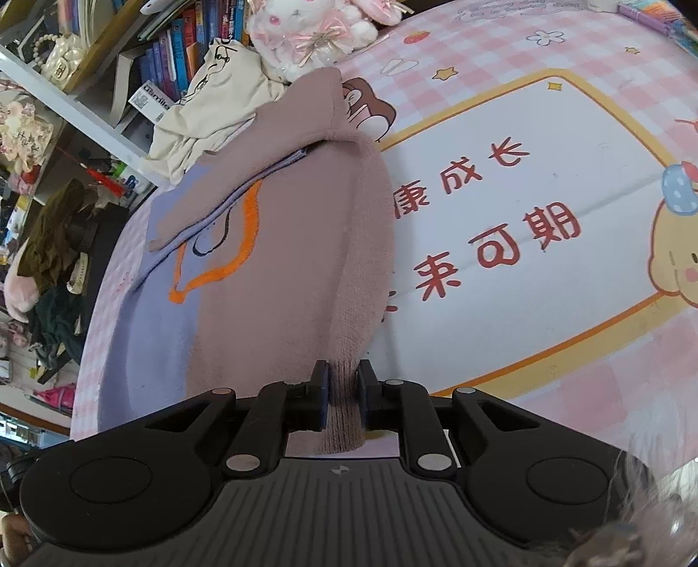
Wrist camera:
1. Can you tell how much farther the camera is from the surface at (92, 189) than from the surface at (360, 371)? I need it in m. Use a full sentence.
The depth of the surface at (92, 189) minus the depth of the surface at (360, 371) comes out to 0.584m.
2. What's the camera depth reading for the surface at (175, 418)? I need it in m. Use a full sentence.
The surface at (175, 418) appears at a camera distance of 0.072m.
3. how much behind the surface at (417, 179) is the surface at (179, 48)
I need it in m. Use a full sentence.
From the viewpoint, the surface at (179, 48) is farther than the surface at (417, 179) by approximately 0.232m.
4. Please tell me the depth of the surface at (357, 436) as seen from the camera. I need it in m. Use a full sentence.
Seen from the camera, the surface at (357, 436) lies at a depth of 0.131m.
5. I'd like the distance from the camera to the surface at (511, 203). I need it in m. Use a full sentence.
The surface at (511, 203) is at a depth of 0.162m.
